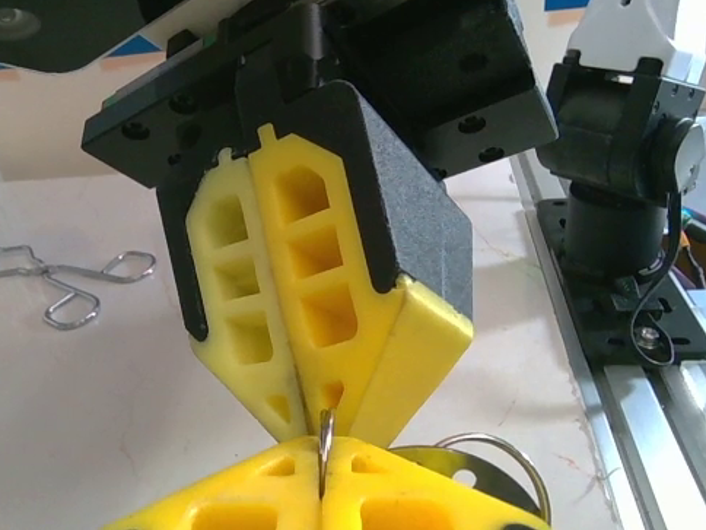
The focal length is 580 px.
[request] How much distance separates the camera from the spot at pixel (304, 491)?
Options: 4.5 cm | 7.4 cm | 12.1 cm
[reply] 7.4 cm
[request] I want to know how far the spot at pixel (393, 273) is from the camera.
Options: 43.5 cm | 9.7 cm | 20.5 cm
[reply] 9.7 cm
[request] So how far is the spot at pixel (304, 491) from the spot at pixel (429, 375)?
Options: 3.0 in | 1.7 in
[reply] 1.7 in
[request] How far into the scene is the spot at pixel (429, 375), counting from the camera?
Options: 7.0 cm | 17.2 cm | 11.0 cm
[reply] 11.0 cm
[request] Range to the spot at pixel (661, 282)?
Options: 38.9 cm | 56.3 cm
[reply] 38.9 cm
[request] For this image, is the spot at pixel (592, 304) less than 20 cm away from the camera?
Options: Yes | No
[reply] No
